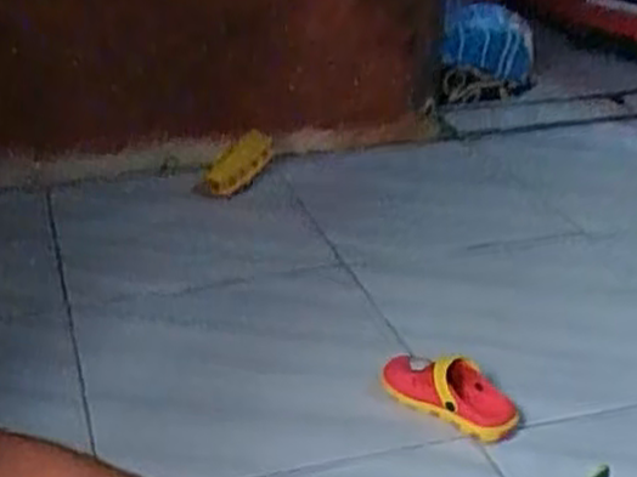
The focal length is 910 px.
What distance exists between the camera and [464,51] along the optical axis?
1.57 m

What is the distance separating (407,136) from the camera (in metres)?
1.65

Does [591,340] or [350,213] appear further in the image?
[350,213]

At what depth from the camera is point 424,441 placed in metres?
1.00

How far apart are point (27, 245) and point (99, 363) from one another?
0.26m

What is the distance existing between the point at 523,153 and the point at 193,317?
0.69 metres

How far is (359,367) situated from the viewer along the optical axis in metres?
1.12

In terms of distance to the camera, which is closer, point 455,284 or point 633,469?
point 633,469

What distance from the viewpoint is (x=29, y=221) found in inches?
56.17

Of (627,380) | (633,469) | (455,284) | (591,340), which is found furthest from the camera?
(455,284)

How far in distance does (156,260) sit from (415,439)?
56.4cm

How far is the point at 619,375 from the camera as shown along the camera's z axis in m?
1.09

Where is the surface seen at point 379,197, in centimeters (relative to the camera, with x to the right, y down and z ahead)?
(10.1, -6.8, 153.9)

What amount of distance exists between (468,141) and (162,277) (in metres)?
0.61

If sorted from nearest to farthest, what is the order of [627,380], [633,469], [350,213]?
[633,469] → [627,380] → [350,213]

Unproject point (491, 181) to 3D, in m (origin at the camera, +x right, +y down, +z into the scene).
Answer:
(0.295, -0.097, 1.591)

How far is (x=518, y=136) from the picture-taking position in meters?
1.65

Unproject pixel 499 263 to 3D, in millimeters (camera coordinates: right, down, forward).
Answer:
(268, 39, 1382)

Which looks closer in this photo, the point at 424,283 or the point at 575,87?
the point at 424,283

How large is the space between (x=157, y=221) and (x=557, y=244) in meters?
0.62

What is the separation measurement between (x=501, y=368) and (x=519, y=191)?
493 mm

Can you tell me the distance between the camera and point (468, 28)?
1528 millimetres

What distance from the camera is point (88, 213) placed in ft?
4.83
